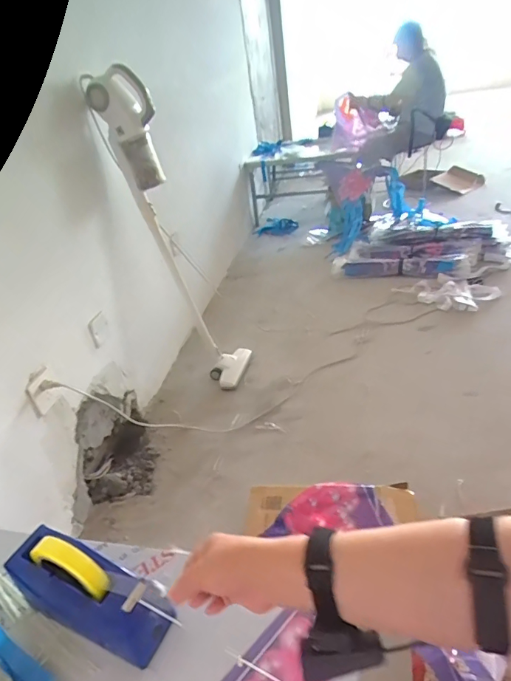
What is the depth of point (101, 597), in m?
0.52
